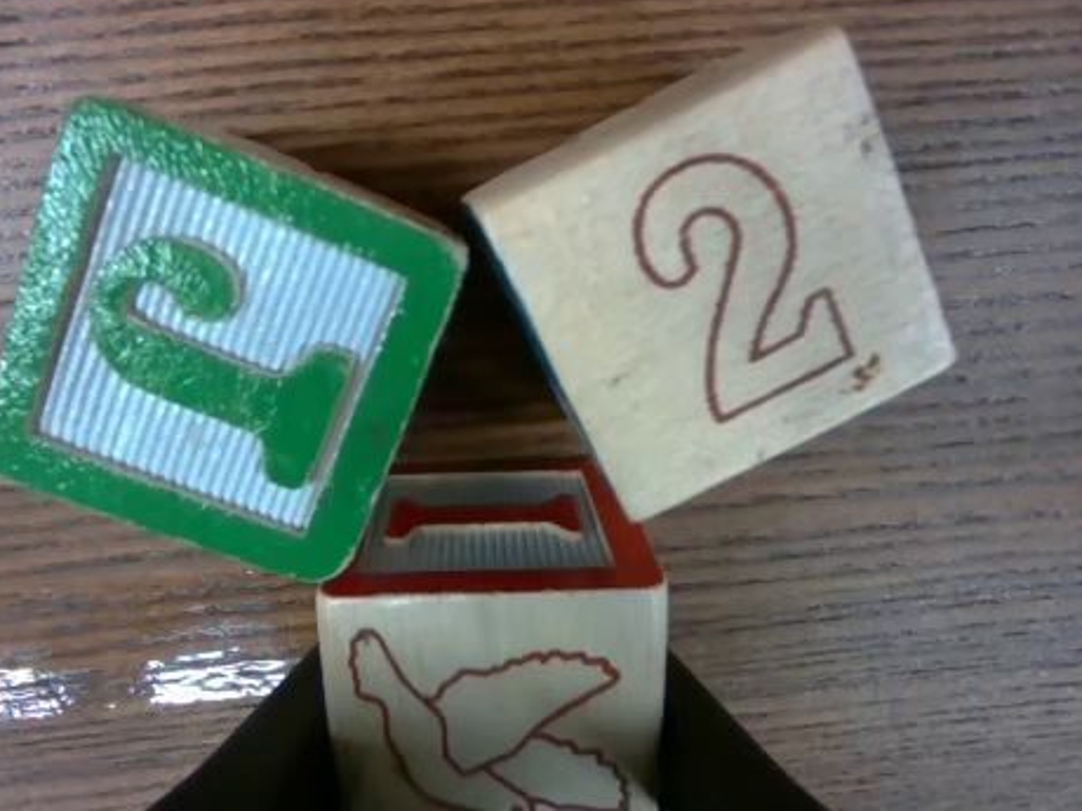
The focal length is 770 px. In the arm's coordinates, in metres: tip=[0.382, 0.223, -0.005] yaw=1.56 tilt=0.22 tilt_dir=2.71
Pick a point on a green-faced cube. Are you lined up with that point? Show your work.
Green-faced cube: pixel (238, 292)
Going straight down, the gripper lands at: (494, 665)
Gap right in the image ≈ -0.022 m
Gap up in the image ≈ 0.050 m
Image right, in the arm's axes = (cos(yaw), sin(yaw)) = (cos(1.56), sin(1.56)) = (0.011, 1.000)
Image up, in the arm's axes = (-sin(yaw), cos(yaw)) = (-1.000, 0.011)
Move = gap right × image right + gap up × image up = -0.022 × (0.011, 1.000) + 0.050 × (-1.000, 0.011) = (-0.050, -0.021) m
Goal = tip + move = (0.382, 0.223) + (-0.050, -0.021) = (0.332, 0.202) m
Length of the move = √((-0.050)² + (-0.021)²) = 0.054 m
Lined up (within 0.02 m)? 0.054 ≥ 0.02, so no
